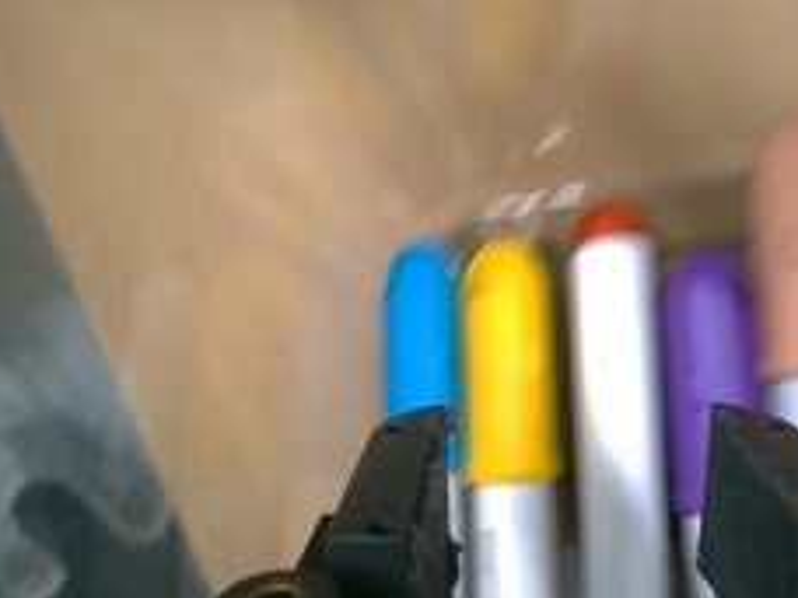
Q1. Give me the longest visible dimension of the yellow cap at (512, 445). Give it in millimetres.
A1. 46 mm end to end.

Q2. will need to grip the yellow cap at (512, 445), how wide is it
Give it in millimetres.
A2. Around 16 mm, I'd say.

